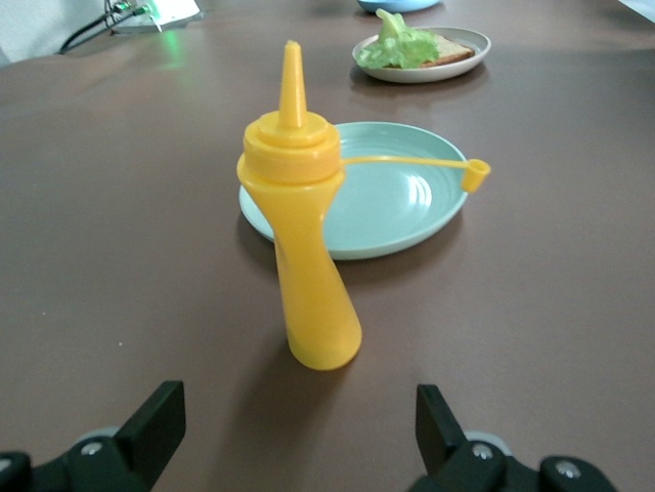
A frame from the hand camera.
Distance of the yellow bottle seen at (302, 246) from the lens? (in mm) The distance between the lens and the yellow bottle seen at (302, 246) is 166 mm.
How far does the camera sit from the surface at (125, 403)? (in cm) The camera sees the surface at (125, 403) at a depth of 23.6 cm.
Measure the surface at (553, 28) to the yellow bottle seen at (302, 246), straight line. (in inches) The distance from the surface at (553, 28) to the yellow bottle seen at (302, 246) is 28.3 in.
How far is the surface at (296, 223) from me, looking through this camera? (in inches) The camera sees the surface at (296, 223) at a depth of 6.2 in.
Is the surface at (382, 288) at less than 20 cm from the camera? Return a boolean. False
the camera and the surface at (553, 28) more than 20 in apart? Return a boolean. True
